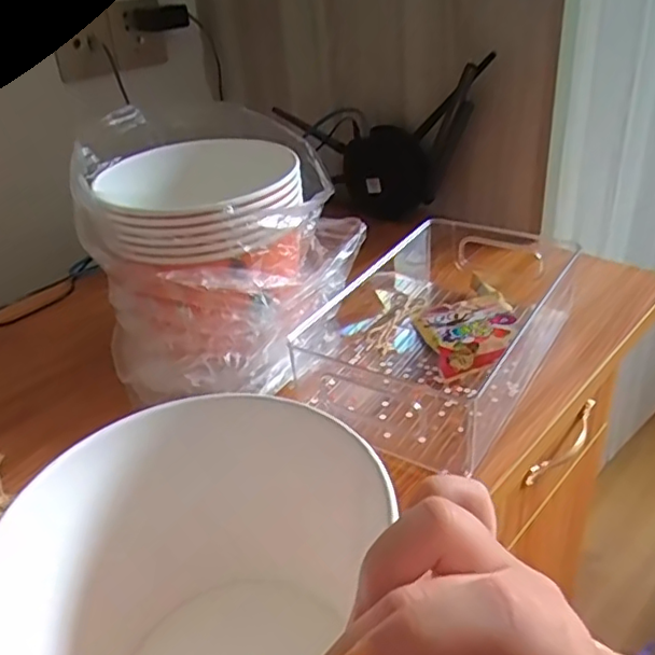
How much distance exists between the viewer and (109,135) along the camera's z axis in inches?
21.78

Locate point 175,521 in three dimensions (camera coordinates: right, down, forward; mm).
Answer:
(-80, 102, 334)

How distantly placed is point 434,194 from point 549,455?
33.7 centimetres

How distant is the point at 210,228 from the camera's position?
43.4cm

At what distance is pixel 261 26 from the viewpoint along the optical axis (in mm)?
887

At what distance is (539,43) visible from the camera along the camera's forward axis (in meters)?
0.63

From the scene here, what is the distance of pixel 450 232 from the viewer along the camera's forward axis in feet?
2.08

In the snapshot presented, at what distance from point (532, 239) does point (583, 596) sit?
0.94 m

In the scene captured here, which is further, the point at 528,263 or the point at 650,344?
the point at 650,344

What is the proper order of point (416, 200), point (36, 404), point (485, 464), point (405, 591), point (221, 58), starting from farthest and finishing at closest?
point (221, 58) → point (416, 200) → point (36, 404) → point (485, 464) → point (405, 591)

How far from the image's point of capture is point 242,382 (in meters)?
0.49

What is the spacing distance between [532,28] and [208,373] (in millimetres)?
460

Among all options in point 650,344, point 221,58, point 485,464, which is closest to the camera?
point 485,464

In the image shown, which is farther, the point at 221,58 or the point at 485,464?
the point at 221,58

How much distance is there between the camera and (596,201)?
85.0cm

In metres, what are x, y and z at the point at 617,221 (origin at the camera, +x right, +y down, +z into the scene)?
(0.415, -0.152, 0.907)

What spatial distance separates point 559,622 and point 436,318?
427mm

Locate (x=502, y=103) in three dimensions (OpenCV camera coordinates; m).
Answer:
(0.187, -0.239, 0.679)

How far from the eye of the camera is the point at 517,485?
1.890ft

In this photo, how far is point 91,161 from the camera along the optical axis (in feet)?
1.77

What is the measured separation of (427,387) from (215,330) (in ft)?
0.58

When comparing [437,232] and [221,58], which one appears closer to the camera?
[437,232]

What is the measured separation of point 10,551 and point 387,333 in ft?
1.26
